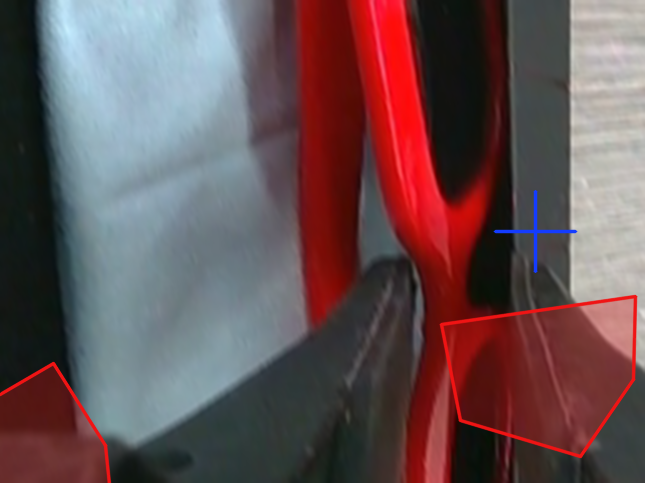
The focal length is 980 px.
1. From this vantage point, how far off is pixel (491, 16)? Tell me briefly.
Close to 13.4 cm.
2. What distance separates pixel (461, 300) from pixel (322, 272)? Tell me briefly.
Close to 2.1 cm.
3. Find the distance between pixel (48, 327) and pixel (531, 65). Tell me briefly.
Roughly 7.5 cm in a straight line.
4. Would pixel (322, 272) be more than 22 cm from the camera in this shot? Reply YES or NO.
NO
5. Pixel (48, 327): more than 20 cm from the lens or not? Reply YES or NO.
NO
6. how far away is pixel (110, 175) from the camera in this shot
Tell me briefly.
That's 13.1 cm.
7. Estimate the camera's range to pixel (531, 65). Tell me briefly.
13.7 cm or so.
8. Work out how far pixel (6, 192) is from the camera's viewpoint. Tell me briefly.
Pixel (6, 192) sits about 12.5 cm away.
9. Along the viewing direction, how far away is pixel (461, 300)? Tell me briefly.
Its depth is about 13.9 cm.
